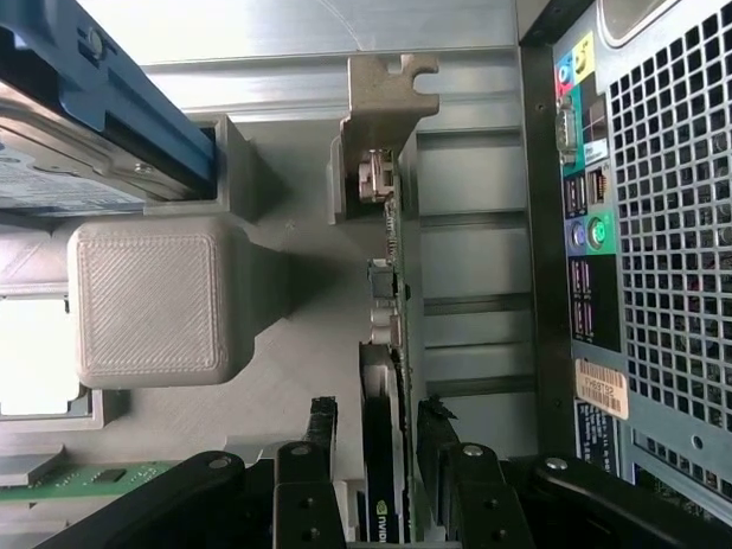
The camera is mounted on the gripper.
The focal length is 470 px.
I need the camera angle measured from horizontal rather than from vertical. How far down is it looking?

86 deg

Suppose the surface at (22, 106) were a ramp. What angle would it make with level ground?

89 deg

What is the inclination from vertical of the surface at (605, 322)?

0 deg

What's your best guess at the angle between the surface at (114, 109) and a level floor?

89 deg

